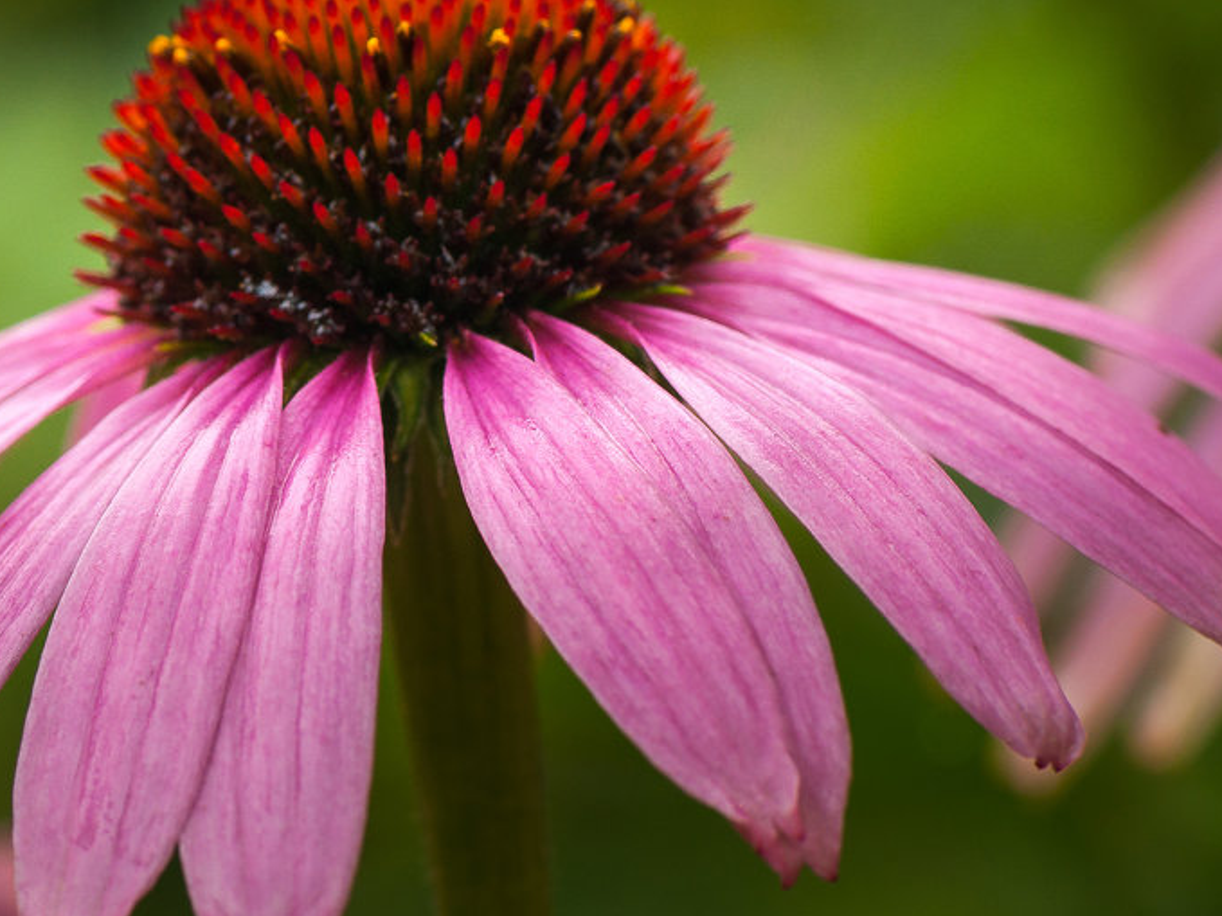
From the look of it, the pink flower in foreground near column 465, row 328 is 0.157 meters from the camera.
The z-distance from the camera to the red spiky floret near column 407, row 153 is 0.163 meters.
Between the red spiky floret near column 407, row 153 and the pink flower in foreground near column 465, row 328, the distance is 0.011 meters.
